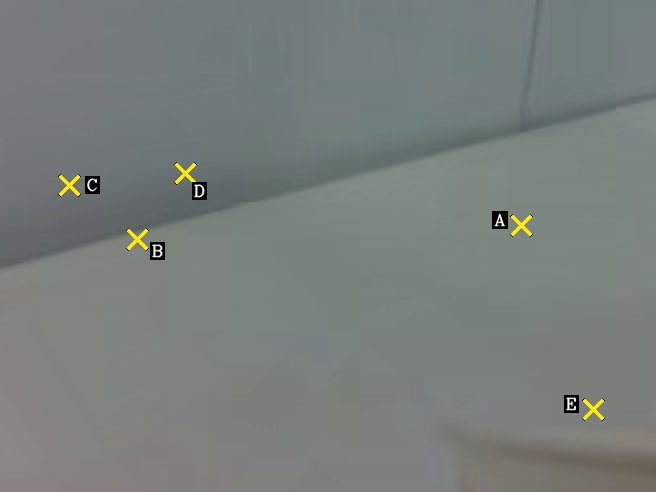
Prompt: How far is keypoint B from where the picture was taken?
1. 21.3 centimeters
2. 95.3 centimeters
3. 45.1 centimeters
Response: 3

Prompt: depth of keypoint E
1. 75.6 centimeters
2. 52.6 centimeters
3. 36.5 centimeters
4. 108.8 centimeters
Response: 3

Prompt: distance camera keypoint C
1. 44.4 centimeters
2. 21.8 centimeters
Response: 1

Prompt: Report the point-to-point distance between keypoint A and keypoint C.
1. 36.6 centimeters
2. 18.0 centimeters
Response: 2

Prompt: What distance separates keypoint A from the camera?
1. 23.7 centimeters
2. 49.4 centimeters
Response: 2

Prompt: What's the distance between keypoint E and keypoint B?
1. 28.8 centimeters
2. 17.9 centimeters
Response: 2

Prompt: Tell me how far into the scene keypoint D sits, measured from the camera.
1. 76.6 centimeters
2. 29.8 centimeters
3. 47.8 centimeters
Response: 3

